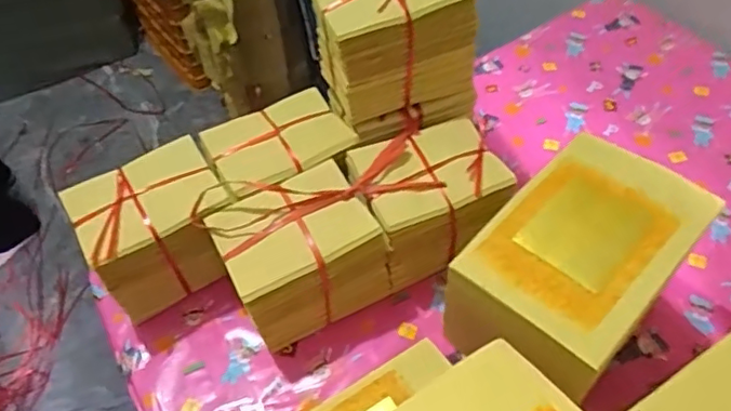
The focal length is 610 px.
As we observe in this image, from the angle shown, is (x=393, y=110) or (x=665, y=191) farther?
(x=393, y=110)

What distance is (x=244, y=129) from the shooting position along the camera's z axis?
0.743 m

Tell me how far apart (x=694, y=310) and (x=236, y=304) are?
0.546m

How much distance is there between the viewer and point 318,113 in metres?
0.774

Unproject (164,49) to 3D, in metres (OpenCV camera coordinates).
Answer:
(-0.686, -0.534, 2.097)

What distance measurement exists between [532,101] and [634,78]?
0.537 feet

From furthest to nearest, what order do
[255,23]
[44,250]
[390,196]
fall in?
[44,250], [255,23], [390,196]

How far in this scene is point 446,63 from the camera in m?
0.712

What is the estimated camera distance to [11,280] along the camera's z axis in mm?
1688

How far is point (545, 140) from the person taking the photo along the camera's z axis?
2.928 feet

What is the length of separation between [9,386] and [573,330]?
1.406m

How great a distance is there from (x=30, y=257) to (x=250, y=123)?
1288mm

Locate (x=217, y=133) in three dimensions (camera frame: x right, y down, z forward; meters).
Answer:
(-0.178, -0.086, 0.737)

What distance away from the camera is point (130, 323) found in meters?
0.744

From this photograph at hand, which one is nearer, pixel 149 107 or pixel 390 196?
pixel 390 196

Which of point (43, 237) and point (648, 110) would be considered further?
point (43, 237)

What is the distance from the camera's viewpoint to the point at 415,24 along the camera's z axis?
66.6cm

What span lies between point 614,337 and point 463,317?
0.135 m

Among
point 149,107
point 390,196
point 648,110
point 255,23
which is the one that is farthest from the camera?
point 149,107

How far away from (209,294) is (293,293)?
0.556 ft

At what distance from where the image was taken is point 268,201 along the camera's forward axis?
0.657 meters

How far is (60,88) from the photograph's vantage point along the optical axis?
2.155 m

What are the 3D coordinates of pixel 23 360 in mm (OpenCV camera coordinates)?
(-851, 386, 1525)
